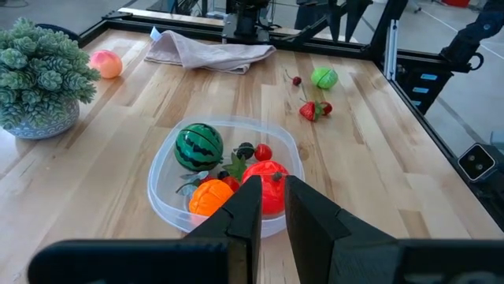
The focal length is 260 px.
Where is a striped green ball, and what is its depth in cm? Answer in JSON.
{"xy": [198, 146], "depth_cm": 31.2}
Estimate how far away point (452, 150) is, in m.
0.434
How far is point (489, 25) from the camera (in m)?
0.604
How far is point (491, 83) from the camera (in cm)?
274.1
